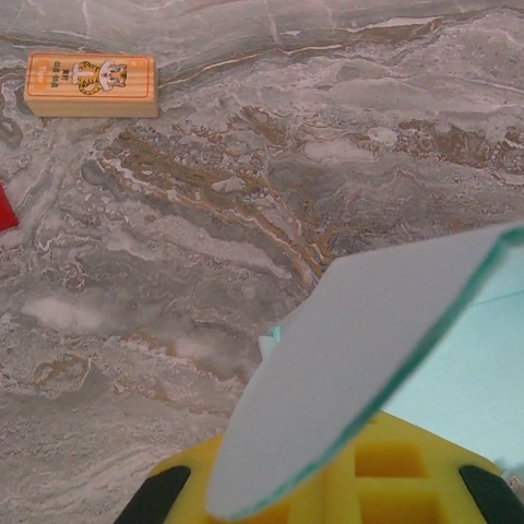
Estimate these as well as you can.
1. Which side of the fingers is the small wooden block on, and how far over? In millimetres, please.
126 millimetres left
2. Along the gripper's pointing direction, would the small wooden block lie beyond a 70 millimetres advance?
yes
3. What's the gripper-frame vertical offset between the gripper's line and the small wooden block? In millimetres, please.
61 millimetres up
